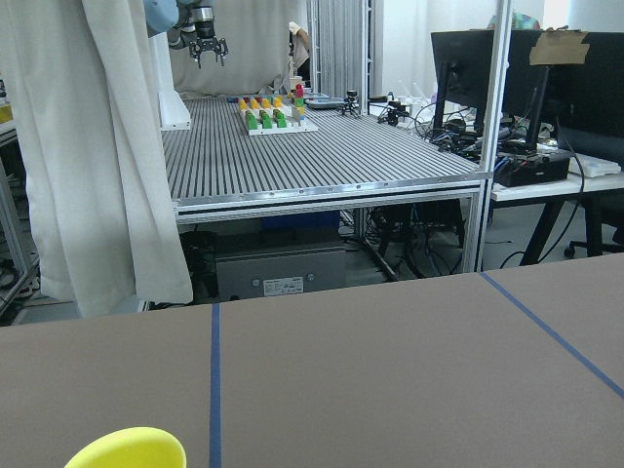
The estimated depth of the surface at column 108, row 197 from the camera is 1.06 metres.
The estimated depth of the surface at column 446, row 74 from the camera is 2.05 metres.
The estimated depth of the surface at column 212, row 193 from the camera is 1.18 metres.
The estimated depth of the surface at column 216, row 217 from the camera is 1.18 metres.
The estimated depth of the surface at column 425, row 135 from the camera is 1.80 metres.
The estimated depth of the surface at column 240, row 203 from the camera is 1.16 metres.
